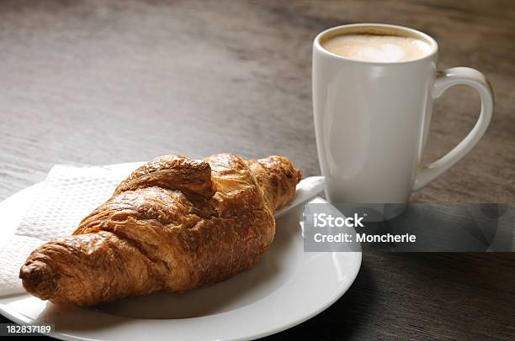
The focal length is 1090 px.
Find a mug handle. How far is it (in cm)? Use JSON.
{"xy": [474, 133], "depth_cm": 73.0}
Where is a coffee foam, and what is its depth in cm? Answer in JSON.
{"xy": [377, 47], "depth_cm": 73.5}
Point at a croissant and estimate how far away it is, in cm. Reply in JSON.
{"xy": [166, 229], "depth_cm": 60.0}
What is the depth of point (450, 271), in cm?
66.7
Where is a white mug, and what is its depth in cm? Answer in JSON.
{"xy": [383, 119], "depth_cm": 70.1}
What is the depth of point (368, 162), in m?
0.72
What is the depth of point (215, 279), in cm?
62.4
